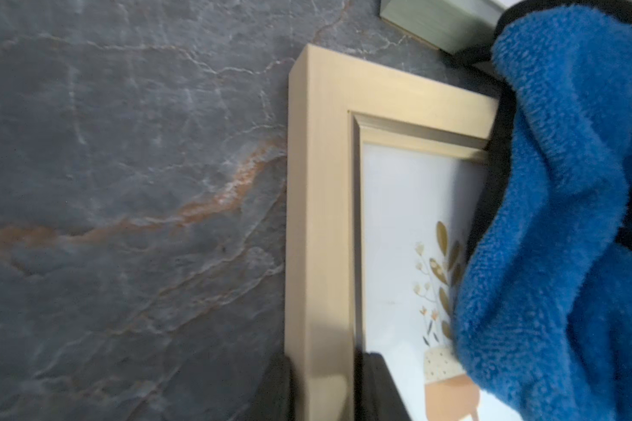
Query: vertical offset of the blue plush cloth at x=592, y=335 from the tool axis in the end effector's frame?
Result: up: 9 millimeters
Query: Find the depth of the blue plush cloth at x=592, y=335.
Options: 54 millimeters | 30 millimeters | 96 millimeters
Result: 96 millimeters
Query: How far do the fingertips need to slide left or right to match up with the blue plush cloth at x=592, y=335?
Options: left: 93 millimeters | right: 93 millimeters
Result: right: 93 millimeters
